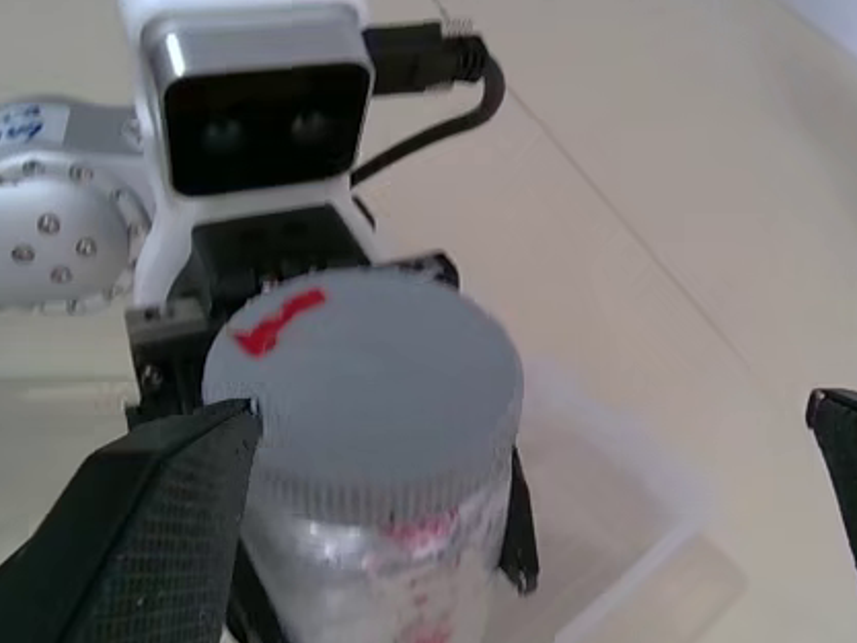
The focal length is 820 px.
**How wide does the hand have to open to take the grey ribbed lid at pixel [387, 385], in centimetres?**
~4.8 cm

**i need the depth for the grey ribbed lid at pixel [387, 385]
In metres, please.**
~0.125 m

